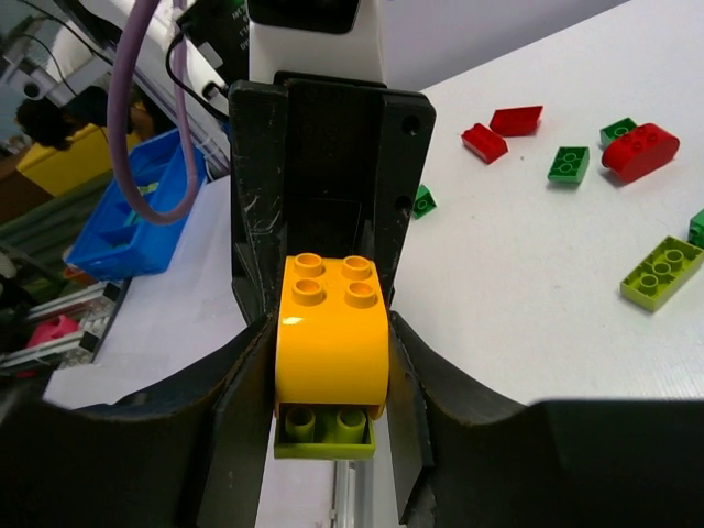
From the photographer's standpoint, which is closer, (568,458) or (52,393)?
(568,458)

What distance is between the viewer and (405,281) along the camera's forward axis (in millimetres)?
529

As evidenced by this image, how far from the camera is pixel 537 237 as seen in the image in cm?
47.6

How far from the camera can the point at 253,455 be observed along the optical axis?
0.323 ft

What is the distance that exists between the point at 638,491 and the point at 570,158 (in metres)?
0.538

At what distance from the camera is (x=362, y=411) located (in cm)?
12.9

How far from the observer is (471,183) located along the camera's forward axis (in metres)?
0.569

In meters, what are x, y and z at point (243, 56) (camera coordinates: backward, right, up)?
(-0.235, -0.060, 0.117)

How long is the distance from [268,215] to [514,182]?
0.442 m

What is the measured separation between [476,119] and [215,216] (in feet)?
1.674

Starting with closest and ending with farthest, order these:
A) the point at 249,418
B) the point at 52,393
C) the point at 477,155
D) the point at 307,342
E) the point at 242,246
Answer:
the point at 249,418
the point at 307,342
the point at 242,246
the point at 477,155
the point at 52,393

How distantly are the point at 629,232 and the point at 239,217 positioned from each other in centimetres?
40.2

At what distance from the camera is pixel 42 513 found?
36 mm

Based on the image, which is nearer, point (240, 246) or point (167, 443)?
point (167, 443)

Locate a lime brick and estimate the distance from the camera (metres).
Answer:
(325, 429), 0.129 metres

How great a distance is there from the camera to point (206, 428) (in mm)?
67

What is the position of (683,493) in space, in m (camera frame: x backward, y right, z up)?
(-0.030, 0.023, -0.015)

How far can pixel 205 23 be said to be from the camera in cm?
22.4
